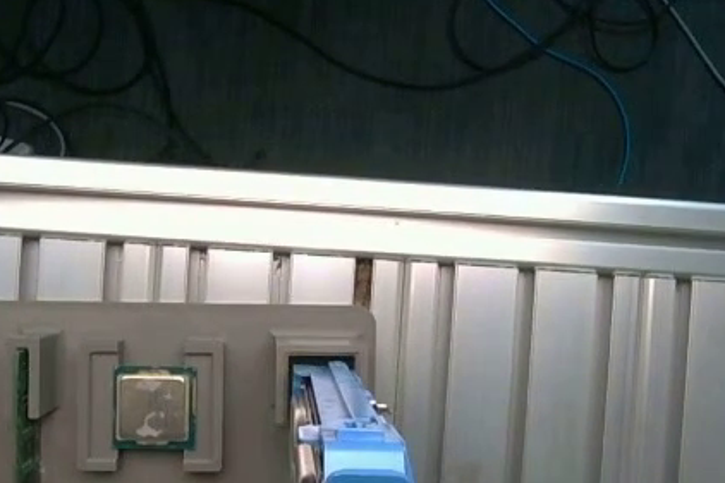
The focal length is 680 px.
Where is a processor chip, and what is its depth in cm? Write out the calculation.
Location: (153, 396)
Opposite edges: (155, 368), (155, 447)
Size in pixels = 447 − 368 = 79 px
Real size ≈ 3.5 cm
Distance from the camera = focal length × real size / size in pixels = 680 × 3.5 / 79 = 30.1 cm
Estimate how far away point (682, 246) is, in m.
0.334
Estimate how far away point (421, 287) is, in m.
0.329
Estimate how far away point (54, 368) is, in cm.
30.5
